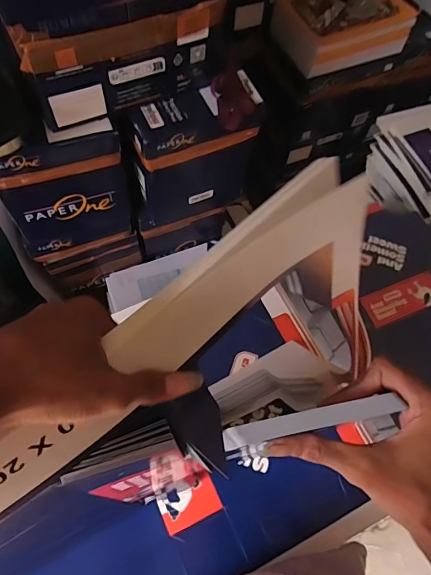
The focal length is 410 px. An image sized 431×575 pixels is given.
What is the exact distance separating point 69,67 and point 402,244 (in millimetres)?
841

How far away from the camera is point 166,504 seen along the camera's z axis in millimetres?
567

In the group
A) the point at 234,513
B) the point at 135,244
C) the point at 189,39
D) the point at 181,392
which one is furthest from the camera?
the point at 135,244

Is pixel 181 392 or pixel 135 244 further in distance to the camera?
pixel 135 244

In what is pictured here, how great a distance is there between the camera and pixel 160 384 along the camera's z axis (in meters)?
0.260

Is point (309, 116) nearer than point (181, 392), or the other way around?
point (181, 392)

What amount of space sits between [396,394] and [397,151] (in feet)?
3.528

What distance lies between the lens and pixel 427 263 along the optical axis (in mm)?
1020

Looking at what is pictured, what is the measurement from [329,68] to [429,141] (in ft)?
1.161

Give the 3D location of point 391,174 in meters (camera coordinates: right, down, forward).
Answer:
(0.520, -0.333, 1.234)

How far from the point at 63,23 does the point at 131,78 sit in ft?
0.436

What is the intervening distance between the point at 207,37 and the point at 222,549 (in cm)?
75.0

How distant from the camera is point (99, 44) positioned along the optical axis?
59.1 cm

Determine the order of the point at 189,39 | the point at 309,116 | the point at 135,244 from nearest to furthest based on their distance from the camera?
1. the point at 189,39
2. the point at 135,244
3. the point at 309,116

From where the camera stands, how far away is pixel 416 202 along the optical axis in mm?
1167

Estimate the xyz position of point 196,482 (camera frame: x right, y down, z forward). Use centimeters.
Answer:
(-2.7, 27.5, 57.7)

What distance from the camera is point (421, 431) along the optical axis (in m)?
0.269

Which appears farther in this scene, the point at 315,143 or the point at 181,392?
the point at 315,143

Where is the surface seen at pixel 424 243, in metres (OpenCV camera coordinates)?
(0.519, -0.108, 1.035)

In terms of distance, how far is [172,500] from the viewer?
568 mm

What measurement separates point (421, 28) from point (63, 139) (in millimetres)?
1049

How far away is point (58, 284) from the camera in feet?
3.437

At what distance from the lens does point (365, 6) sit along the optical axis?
1.093 metres
